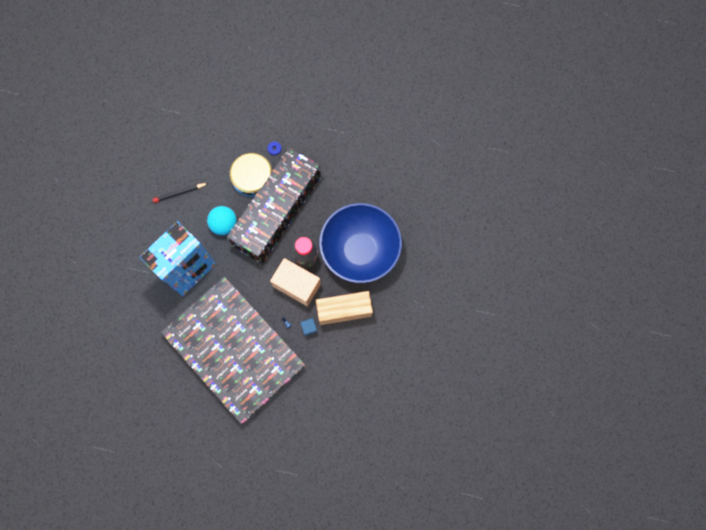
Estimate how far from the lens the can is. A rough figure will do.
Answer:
1.4 m.
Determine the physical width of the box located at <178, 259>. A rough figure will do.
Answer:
0.1 m.
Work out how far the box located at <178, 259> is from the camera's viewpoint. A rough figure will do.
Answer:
1.2 m.
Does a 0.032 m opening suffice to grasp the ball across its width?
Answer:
No.
